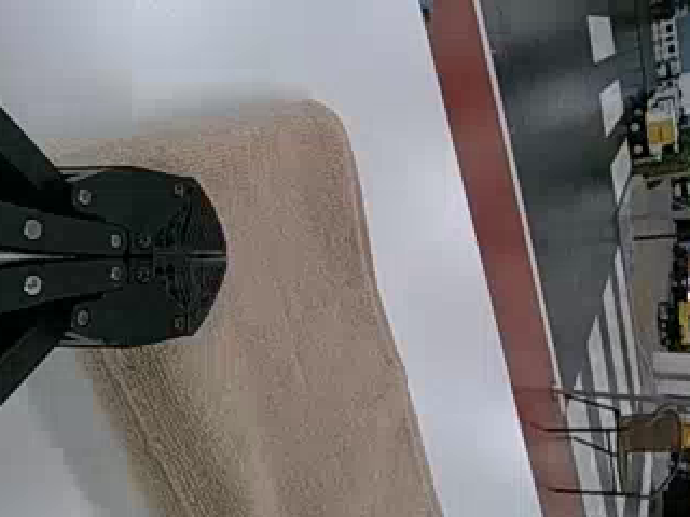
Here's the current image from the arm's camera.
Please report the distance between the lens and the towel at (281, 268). approx. 253mm
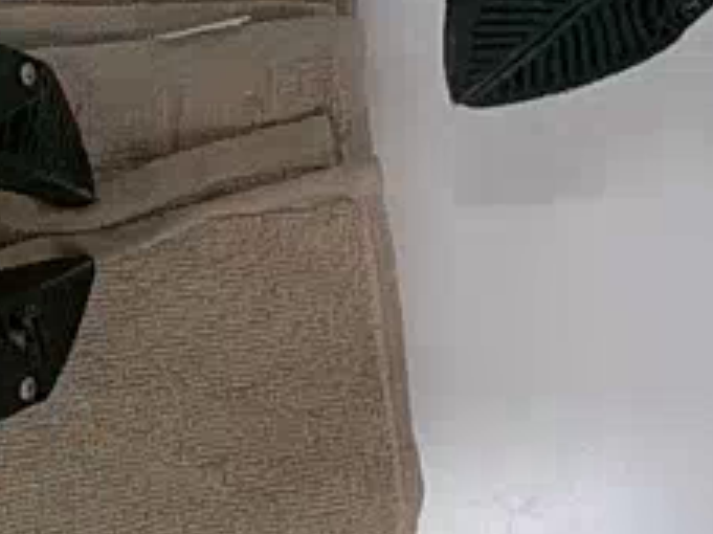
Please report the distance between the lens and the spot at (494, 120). approx. 271mm
